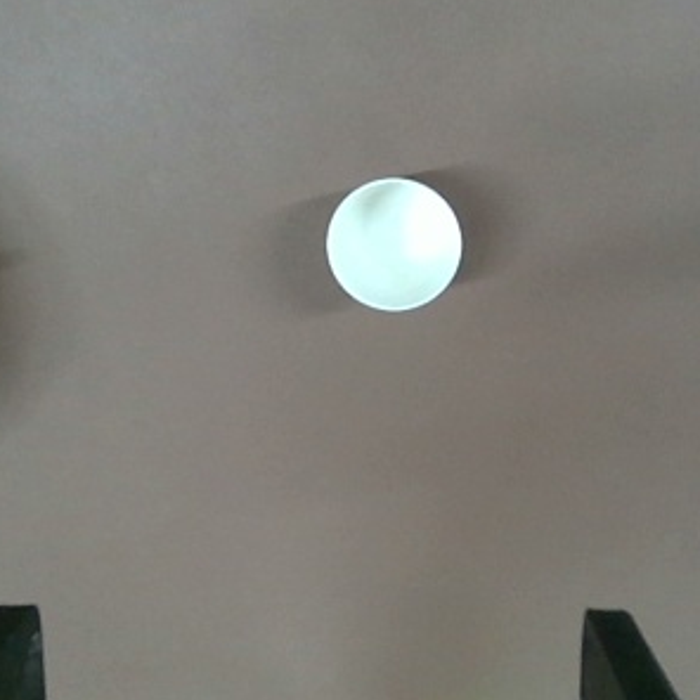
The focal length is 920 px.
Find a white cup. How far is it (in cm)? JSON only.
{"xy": [396, 232], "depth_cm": 58.7}
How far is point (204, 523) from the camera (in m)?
0.666
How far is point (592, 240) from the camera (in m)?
0.609
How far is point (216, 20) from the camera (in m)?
0.578
